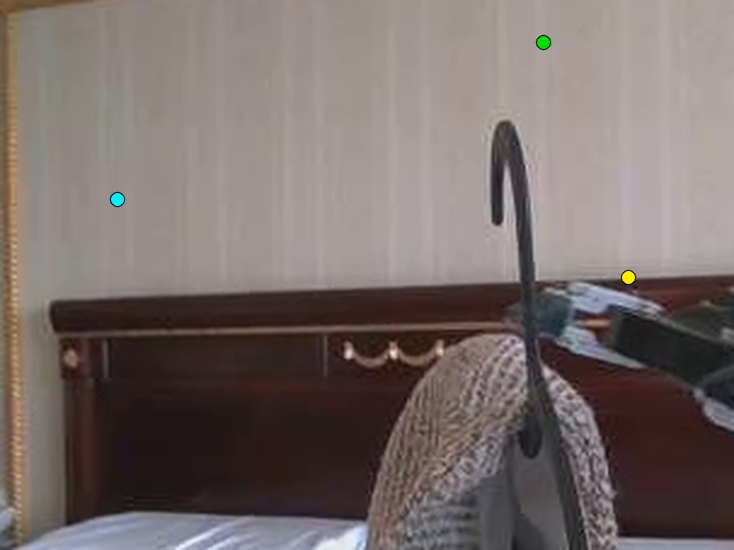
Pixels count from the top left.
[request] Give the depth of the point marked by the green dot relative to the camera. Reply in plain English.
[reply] Roughly 2.10 m.
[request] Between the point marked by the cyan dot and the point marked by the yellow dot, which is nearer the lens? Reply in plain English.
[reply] The point marked by the yellow dot, it seems.
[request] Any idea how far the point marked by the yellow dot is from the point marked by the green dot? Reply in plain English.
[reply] Estimated: 0.55 m.
